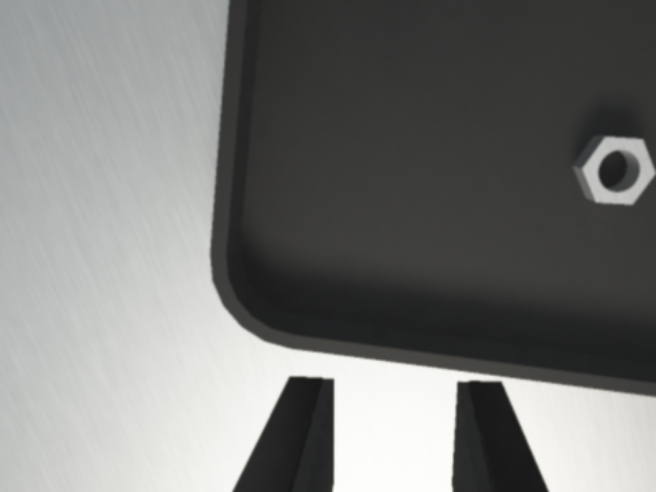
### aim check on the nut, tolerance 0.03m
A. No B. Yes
A.

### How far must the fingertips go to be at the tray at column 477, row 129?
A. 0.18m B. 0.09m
B.

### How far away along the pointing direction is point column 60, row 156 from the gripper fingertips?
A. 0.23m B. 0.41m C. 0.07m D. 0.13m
C.

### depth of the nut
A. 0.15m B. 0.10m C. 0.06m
A.

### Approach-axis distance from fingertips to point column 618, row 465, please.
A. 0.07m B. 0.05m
A.

